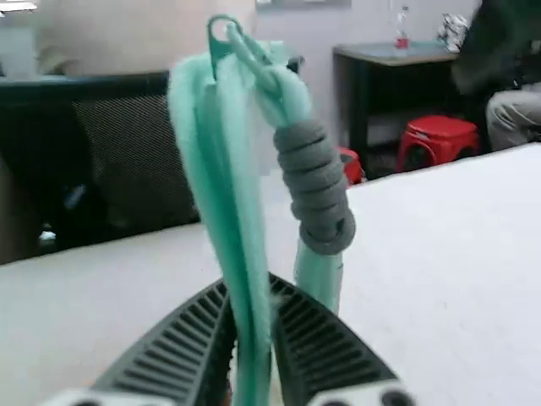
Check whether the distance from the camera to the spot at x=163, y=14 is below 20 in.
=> no
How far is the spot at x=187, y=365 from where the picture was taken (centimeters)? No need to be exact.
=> 9 cm
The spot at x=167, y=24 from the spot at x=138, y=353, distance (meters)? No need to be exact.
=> 0.69 m
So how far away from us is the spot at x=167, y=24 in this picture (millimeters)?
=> 672 mm
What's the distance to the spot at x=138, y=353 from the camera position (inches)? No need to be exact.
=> 4 in
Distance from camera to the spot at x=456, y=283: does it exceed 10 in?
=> yes
